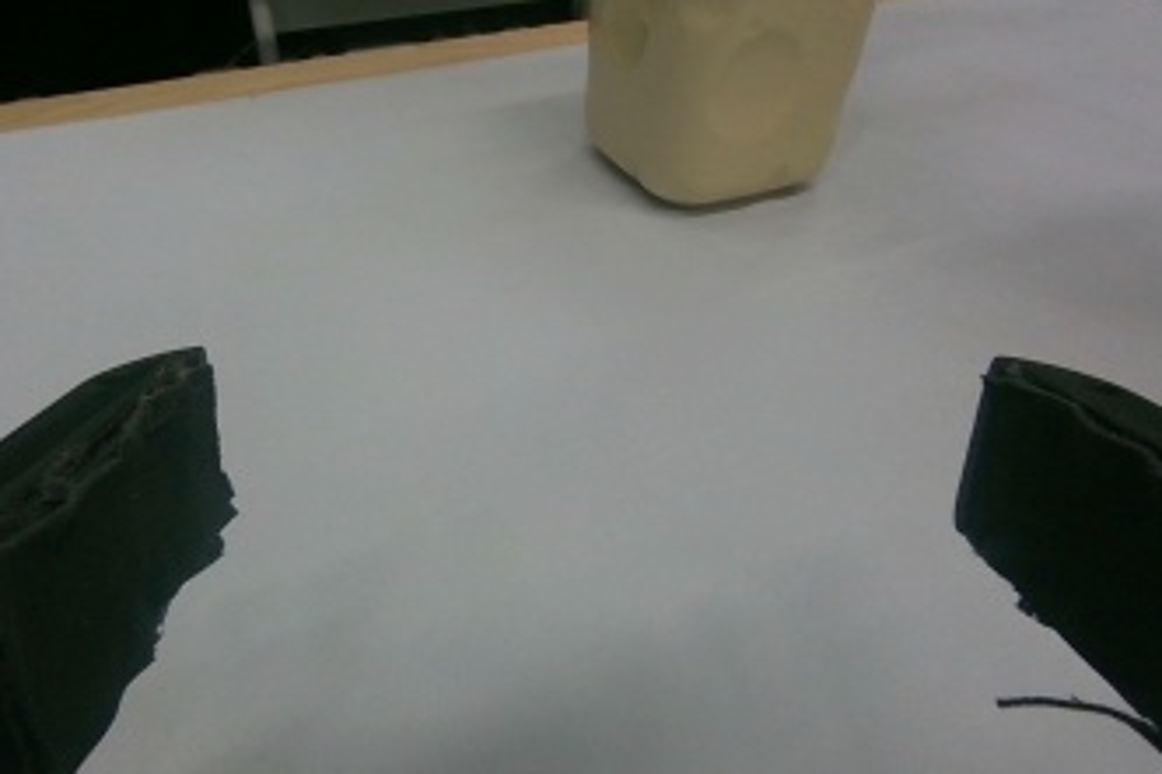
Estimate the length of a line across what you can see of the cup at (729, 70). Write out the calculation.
Actual size ≈ 9.8 cm
Edges: (589, 70), (855, 70)
Size in pixels = 855 − 589 = 266 px
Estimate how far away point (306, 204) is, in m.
0.30
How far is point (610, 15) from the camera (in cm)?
28.3
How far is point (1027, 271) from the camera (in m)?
0.27
